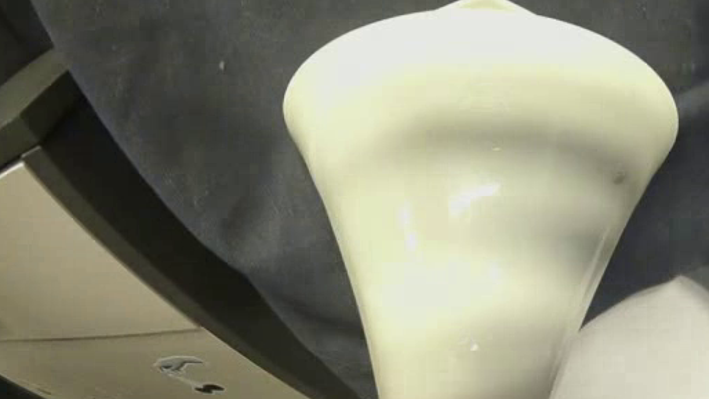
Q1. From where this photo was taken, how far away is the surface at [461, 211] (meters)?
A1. Approximately 0.105m

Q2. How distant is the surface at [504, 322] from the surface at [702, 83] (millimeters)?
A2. Approximately 117mm

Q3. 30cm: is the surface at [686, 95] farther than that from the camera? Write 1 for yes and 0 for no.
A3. 0

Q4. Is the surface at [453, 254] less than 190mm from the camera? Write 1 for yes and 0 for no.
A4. 1

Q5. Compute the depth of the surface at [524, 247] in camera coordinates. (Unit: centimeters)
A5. Approximately 10.2cm

